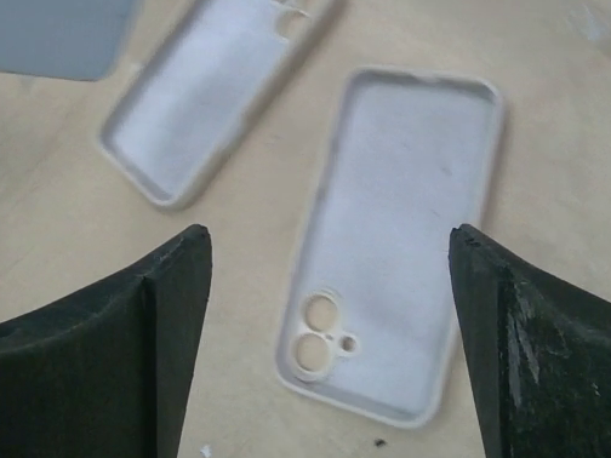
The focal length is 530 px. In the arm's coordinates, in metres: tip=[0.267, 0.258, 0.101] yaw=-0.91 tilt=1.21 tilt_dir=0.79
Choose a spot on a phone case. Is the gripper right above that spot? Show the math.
Phone case: at (366, 339)
Where the gripper would land: (401, 272)
Error right in the image ~ -0.017 m
Error up in the image ~ -0.029 m
Image right, in the arm's axes = (cos(yaw), sin(yaw)) = (cos(-0.91), sin(-0.91)) = (0.614, -0.790)
Image up, in the arm's axes = (-sin(yaw), cos(yaw)) = (0.790, 0.614)
Move = error right * image right + error up * image up = -0.017 * (0.614, -0.790) + (-0.029) * (0.790, 0.614) = (-0.033, -0.004) m
Target = tip + move = (0.267, 0.258) + (-0.033, -0.004) = (0.234, 0.254) m
Length of the move = sqrt((-0.033)**2 + (-0.004)**2) = 0.033 m
Lined up (within 0.02 m)? 0.033 >= 0.02, so no
